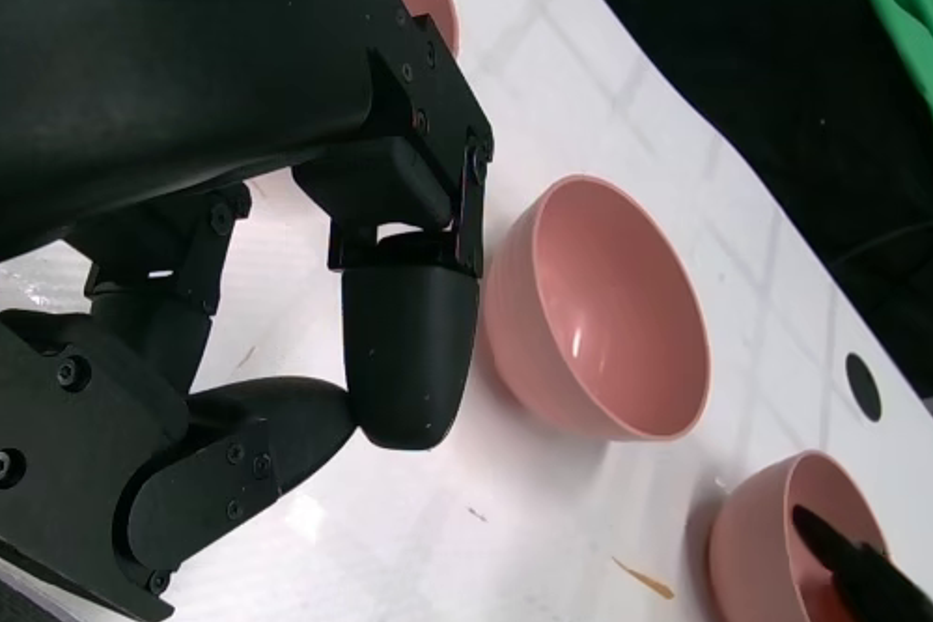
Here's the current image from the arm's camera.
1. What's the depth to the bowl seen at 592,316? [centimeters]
around 37.0 cm
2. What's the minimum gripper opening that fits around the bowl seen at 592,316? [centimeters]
around 12.1 cm
